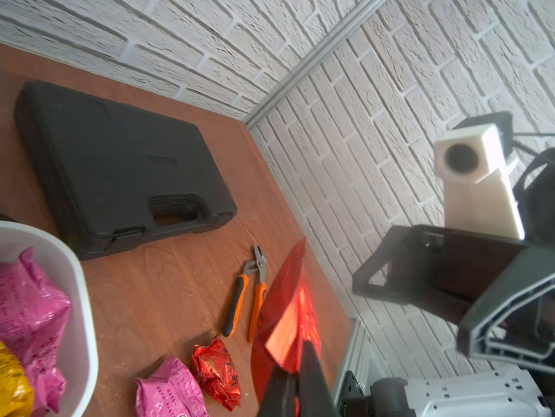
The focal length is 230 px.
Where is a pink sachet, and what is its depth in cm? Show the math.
Location: (168, 396)
Opposite edges: (137, 388), (200, 388)
Apparent size = 200 - 137 = 63 px
True size ≈ 6.8 cm
Distance = focal length * true size / apparent size = 230 * 6.8 / 63 = 24.8 cm
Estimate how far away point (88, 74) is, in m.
0.386
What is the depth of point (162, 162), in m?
0.332
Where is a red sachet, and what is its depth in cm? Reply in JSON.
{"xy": [215, 371], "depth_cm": 28.6}
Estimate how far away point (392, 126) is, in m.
0.647
